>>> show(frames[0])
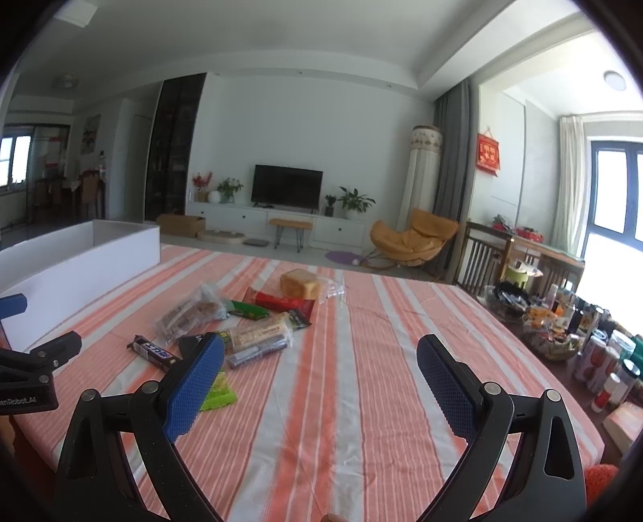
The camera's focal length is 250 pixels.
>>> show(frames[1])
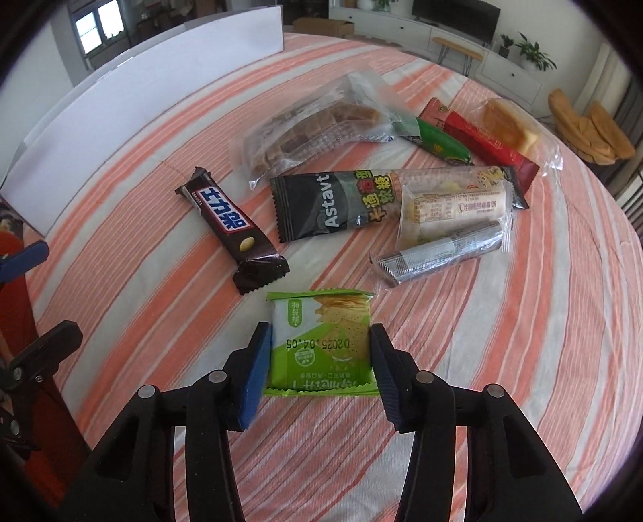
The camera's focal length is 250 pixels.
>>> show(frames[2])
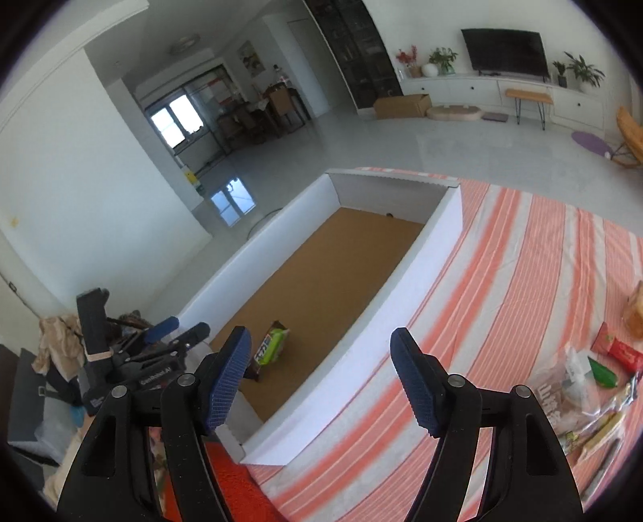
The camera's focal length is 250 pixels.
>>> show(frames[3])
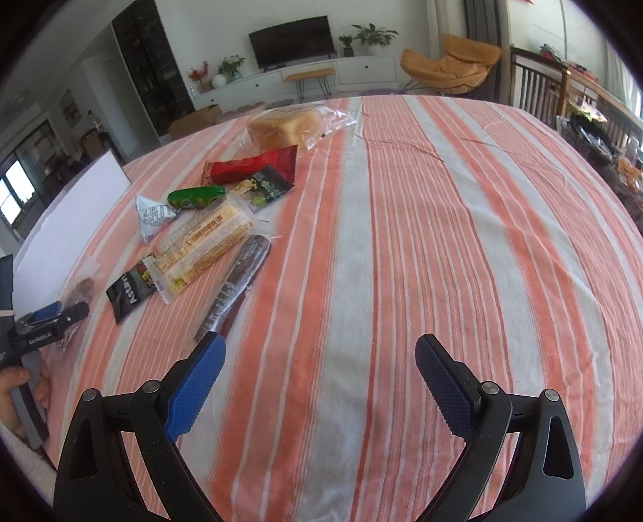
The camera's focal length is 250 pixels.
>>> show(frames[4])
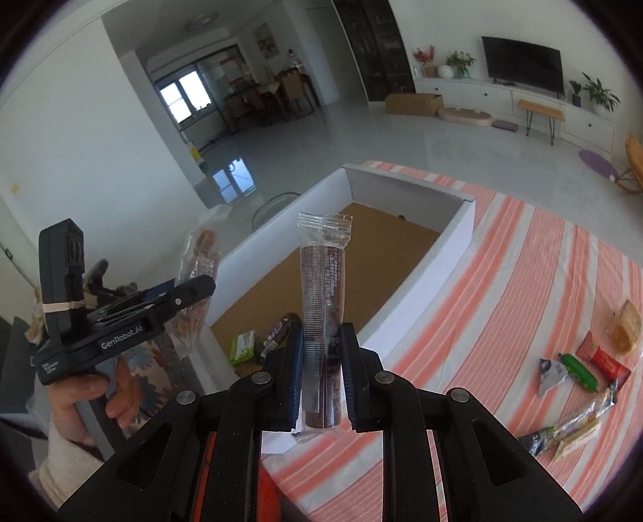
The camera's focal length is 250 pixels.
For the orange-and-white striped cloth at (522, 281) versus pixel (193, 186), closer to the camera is the orange-and-white striped cloth at (522, 281).
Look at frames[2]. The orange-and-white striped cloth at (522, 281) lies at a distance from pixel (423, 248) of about 0.18 m.
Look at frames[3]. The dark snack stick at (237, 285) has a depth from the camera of 0.16 m.
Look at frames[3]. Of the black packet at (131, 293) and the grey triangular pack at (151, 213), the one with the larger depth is the grey triangular pack.
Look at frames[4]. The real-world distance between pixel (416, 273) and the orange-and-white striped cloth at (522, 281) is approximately 0.22 m.
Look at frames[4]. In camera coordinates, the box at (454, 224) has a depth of 0.30 m.
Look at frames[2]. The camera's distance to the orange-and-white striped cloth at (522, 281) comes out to 0.27 m.
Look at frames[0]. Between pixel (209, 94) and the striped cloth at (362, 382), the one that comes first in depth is the striped cloth at (362, 382).
